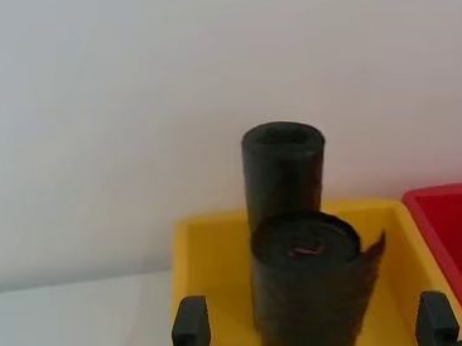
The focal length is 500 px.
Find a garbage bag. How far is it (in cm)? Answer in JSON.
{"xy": [312, 307], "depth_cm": 20.8}
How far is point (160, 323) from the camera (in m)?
0.40
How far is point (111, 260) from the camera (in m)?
0.44
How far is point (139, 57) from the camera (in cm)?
33.7
